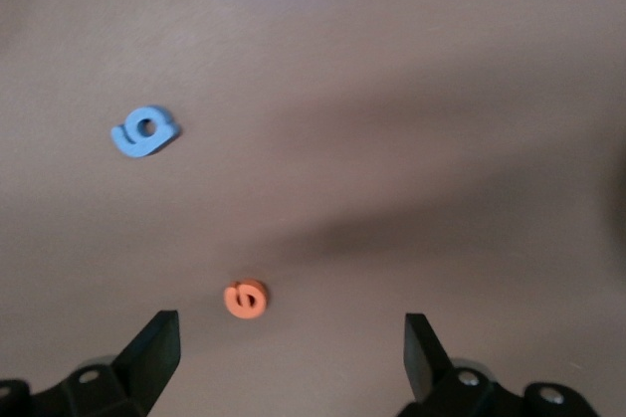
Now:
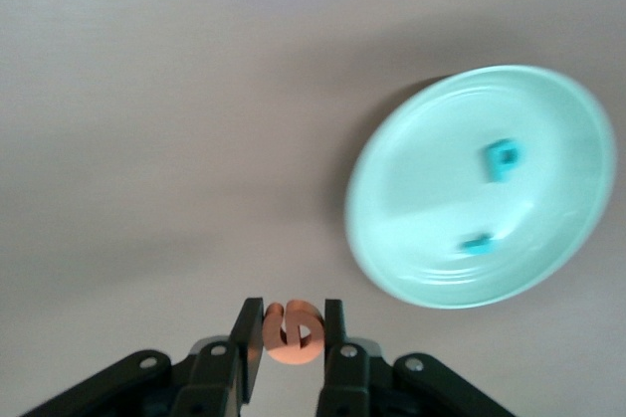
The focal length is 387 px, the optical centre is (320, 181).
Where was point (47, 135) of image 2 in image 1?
[297, 127]
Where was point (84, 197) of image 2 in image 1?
[325, 202]
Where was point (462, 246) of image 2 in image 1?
out of view
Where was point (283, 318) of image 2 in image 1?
moved
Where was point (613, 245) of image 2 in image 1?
out of view
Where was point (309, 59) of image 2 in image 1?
[616, 14]
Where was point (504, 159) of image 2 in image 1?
out of view
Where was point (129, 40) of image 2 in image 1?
[406, 7]
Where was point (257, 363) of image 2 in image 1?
on the gripper
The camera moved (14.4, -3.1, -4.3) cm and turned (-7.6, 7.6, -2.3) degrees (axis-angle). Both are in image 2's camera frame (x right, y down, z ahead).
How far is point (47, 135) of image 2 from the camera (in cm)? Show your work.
In image 1: (297, 127)
Lens distortion: small
Corrected for the turn = (297, 127) rotated by (7.6, -7.6, 2.3) degrees = (247, 70)
Parallax in x = 247 - 47 = 200 px
Pixels from centre = 247 - 320 = -73 px
Depth = (focal length × move right - pixels from centre × move ahead) / parallax = (387 × 14.4 - (-73) × (-4.3)) / 200 = (5572.8 - 313.9) / 200 = 5258.9 / 200 = 26.3 cm
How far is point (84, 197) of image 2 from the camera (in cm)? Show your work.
In image 1: (325, 202)
Lens distortion: small
Corrected for the turn = (325, 202) rotated by (7.6, -7.6, 2.3) degrees = (274, 150)
Parallax in x = 274 - 84 = 190 px
Pixels from centre = 274 - 320 = -46 px
Depth = (focal length × move right - pixels from centre × move ahead) / parallax = (387 × 14.4 - (-46) × (-4.3)) / 190 = (5572.8 - 197.8) / 190 = 5375 / 190 = 28.3 cm
